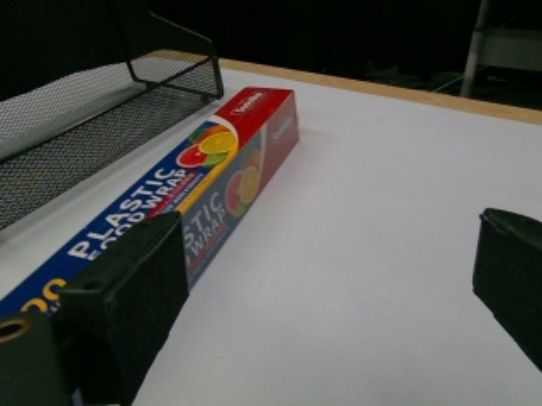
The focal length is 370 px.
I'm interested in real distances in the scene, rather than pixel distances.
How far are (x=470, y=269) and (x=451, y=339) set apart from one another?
0.177 feet

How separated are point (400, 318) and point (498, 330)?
5.3cm

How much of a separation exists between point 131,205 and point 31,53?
0.361m

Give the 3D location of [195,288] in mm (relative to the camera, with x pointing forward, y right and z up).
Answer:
(245, -49, -56)

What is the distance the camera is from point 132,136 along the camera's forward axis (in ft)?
1.223

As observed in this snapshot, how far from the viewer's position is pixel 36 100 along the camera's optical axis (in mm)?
483

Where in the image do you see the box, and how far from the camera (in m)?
(195, 192), 0.238 m

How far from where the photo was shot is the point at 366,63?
1.769m

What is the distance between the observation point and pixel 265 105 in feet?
1.058

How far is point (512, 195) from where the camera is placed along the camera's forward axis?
27.3cm

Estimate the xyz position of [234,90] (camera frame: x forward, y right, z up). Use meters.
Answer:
(0.494, -0.047, 0.150)

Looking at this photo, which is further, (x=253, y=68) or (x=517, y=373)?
(x=253, y=68)

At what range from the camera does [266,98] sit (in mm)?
333

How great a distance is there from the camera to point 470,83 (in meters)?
1.535

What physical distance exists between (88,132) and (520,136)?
0.398 m

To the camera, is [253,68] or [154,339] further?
[253,68]

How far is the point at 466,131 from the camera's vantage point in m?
0.350

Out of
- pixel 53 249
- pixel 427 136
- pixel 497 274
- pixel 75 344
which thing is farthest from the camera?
pixel 427 136
